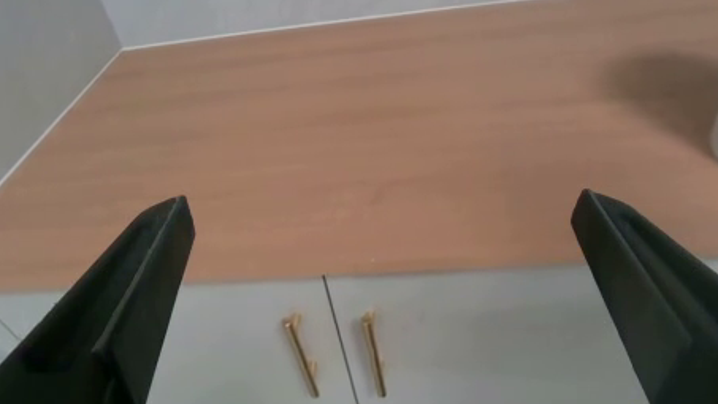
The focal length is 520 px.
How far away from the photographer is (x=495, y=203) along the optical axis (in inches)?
19.99

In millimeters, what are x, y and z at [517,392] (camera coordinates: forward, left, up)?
(641, -200, -240)

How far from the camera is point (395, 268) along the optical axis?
46.5 centimetres

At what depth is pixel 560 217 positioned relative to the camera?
480 mm

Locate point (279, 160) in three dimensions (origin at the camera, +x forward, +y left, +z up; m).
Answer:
(0.613, 0.094, 0.048)

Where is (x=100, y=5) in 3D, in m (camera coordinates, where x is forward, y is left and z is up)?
(0.922, 0.457, 0.347)

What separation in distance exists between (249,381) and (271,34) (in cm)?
61.9

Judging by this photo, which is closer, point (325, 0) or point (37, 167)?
point (37, 167)

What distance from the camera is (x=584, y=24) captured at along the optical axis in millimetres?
819

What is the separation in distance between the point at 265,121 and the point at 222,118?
66 millimetres

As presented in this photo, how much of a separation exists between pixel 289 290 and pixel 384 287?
93 millimetres

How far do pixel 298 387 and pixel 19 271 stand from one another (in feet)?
1.133

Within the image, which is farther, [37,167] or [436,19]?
[436,19]

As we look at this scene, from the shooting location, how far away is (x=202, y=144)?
0.667m

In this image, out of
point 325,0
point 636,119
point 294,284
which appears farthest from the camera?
point 325,0

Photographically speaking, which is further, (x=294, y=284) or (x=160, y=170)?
(x=160, y=170)

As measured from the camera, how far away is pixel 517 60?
0.745 m

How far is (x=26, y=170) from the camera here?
67.4cm

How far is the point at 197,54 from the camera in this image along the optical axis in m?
0.918

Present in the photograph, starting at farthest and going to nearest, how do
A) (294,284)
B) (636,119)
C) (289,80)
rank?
(289,80)
(636,119)
(294,284)

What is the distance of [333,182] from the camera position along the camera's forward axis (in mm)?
566

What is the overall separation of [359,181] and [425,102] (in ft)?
0.594

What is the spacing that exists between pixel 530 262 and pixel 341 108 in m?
0.344
